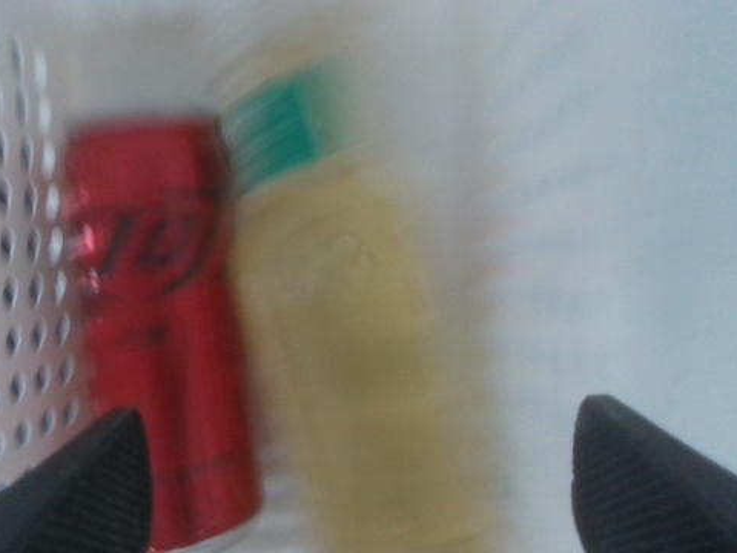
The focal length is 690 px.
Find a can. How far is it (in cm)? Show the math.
Pixel: (152, 307)
Endpoints: (86, 342), (238, 326)
Size in the image = √((238 − 86)² + (342 − 326)²) = 153 px
True size ≈ 5.1 cm
Distance = focal length × true size ÷ size in the image = 690 × 5.1 ÷ 153 = 23.0 cm
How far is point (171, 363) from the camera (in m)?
0.225
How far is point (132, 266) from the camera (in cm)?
22.5
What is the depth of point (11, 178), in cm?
23.7
